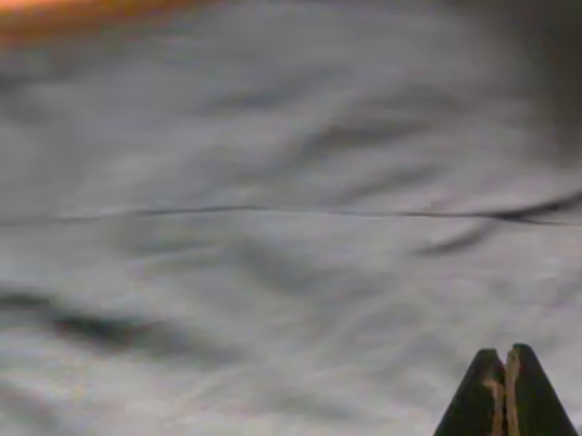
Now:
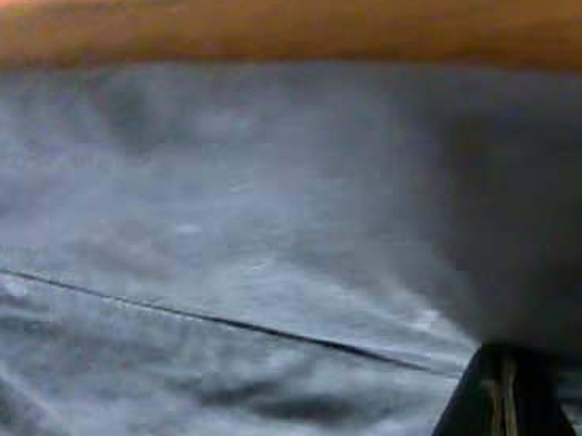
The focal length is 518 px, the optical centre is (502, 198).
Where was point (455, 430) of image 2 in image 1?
on the gripper
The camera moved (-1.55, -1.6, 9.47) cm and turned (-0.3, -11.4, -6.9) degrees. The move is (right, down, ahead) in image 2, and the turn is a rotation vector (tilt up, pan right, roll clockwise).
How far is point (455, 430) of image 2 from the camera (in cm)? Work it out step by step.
Same point in image 1: it moves with the camera, so can't triangulate
Depth by eye ≈ 6.7 cm
